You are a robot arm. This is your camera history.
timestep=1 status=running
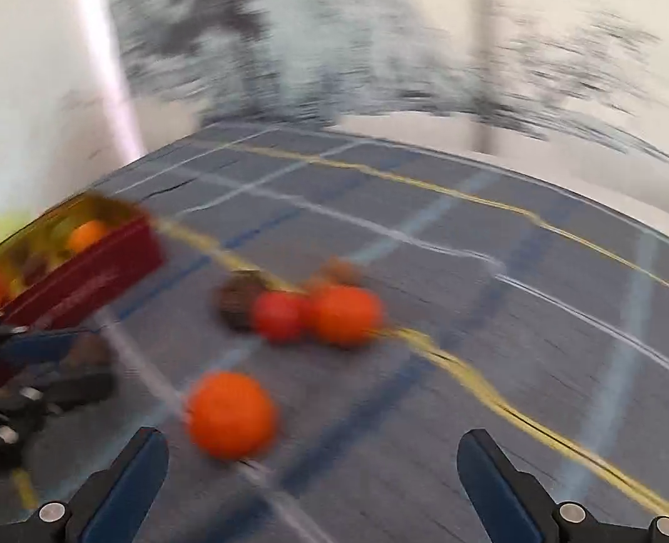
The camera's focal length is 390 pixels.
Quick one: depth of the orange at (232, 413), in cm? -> 15.3 cm.
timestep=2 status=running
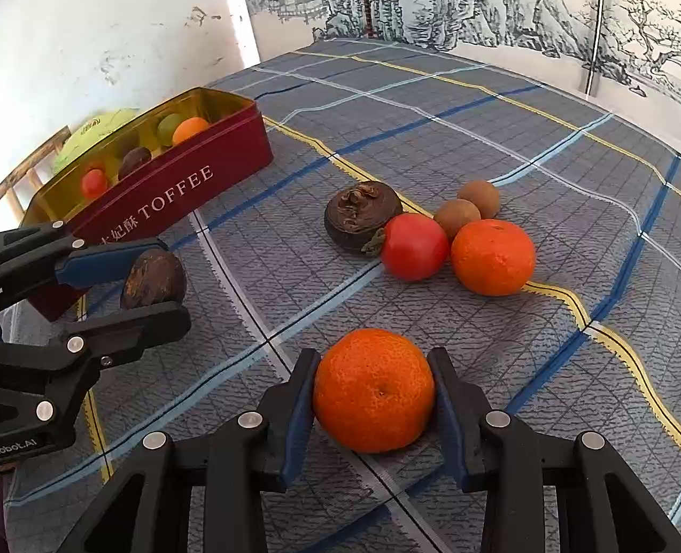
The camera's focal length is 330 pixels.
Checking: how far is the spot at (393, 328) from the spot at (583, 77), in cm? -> 59.0 cm.
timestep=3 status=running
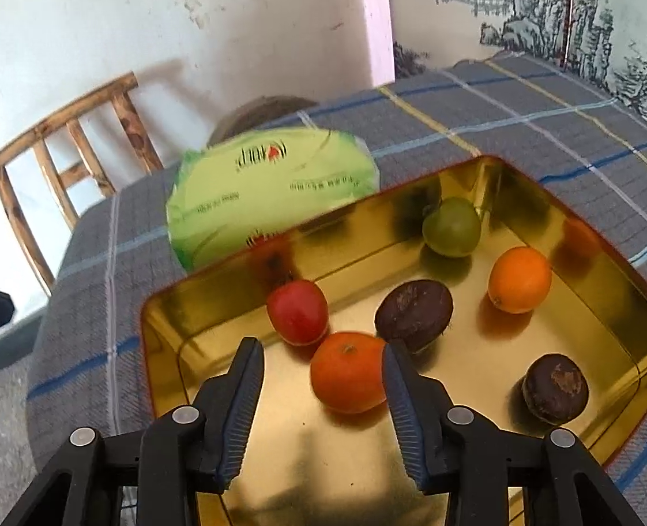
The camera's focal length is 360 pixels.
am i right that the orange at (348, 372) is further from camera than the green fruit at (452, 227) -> No.
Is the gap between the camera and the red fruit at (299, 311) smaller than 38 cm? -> Yes.
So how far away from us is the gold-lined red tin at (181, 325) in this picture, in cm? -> 18.8 cm.
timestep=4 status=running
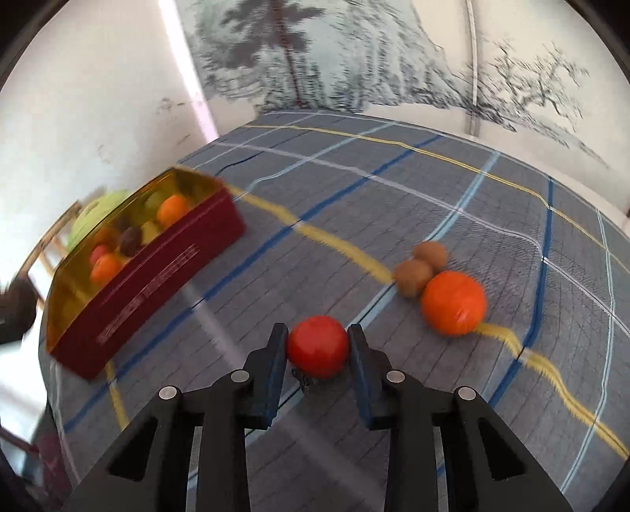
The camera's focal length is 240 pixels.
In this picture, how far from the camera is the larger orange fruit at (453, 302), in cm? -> 10.9 cm.
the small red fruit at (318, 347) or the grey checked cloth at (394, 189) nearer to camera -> The small red fruit.
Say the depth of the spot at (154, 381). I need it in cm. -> 13.1 cm.
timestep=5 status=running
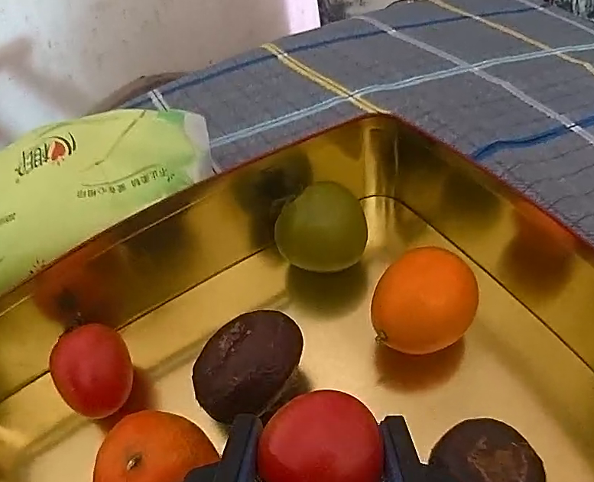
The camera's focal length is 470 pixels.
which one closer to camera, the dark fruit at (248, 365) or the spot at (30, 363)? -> The dark fruit at (248, 365).
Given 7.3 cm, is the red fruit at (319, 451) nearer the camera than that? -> No.
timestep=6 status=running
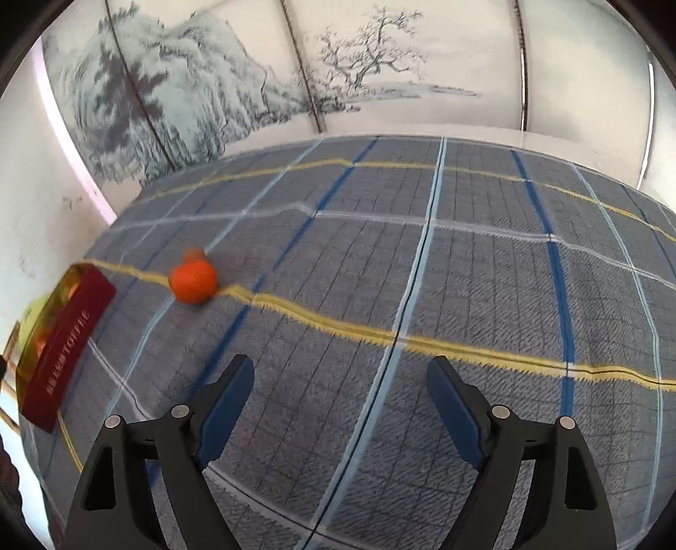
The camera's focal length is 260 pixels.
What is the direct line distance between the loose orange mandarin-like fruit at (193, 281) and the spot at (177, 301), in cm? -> 5.1 cm.
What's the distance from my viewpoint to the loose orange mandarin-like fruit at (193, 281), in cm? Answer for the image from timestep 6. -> 16.9 cm.
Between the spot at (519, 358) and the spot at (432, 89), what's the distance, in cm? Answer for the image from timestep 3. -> 34.8 cm.
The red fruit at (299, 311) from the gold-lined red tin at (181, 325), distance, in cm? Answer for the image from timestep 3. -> 7.0 cm.
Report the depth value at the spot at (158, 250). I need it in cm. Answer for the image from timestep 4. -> 15.7 cm.
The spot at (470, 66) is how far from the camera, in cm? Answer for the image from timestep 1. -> 55.7 cm.
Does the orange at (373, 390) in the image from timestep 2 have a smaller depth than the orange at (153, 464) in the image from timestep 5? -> Yes.
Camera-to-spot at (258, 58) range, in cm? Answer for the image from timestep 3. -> 78.6 cm.
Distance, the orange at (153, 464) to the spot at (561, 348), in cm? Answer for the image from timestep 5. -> 15.1 cm.
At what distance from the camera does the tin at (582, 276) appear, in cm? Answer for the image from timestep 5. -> 13.7 cm.
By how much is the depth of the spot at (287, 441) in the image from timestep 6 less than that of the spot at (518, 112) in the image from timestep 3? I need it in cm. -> 23.0 cm.
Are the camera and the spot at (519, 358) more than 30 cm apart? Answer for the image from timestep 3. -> No.
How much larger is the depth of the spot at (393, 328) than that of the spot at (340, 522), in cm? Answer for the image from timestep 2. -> 4.9 cm.
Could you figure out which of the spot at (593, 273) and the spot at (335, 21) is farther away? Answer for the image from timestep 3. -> The spot at (335, 21).
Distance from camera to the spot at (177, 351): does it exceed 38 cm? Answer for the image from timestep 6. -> No.
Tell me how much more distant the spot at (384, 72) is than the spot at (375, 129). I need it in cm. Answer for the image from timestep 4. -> 5.9 cm.
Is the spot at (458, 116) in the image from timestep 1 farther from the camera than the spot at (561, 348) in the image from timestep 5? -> Yes.
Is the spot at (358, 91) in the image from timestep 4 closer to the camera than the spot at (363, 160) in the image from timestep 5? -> No.
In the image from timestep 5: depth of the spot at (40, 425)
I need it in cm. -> 16.4 cm.
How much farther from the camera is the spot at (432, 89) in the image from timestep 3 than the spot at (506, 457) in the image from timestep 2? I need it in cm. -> 33.2 cm.
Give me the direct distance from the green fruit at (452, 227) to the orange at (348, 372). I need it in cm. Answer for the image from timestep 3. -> 10.6 cm.
